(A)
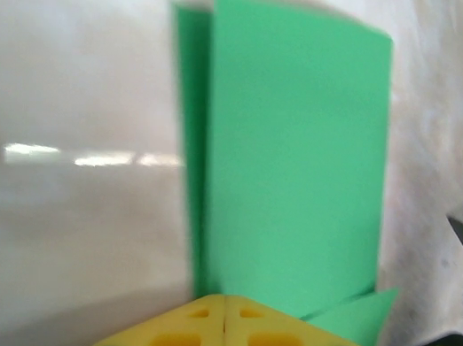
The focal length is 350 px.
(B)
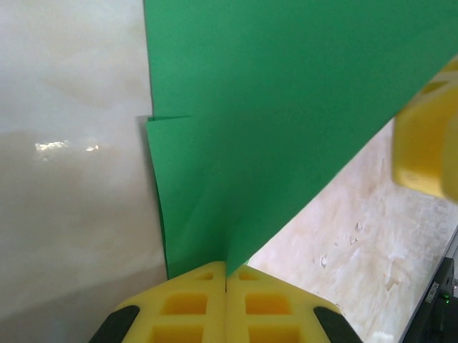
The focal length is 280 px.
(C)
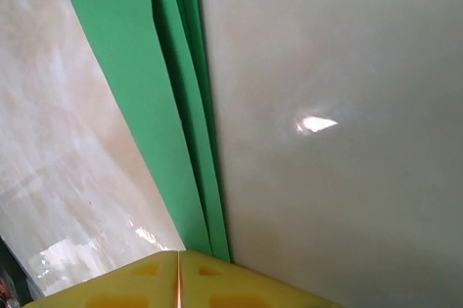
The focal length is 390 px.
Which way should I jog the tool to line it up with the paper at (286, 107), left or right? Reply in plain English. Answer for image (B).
With the gripper as reference, the paper at (286, 107) sits to the right.

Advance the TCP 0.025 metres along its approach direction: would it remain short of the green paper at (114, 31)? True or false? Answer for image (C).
false

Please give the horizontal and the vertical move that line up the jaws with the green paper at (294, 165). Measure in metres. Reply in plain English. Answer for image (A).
To aim the arm at the green paper at (294, 165), jog it 0.02 metres right and 0.03 metres up.

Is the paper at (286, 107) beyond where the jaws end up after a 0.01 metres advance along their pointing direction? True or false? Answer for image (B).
true

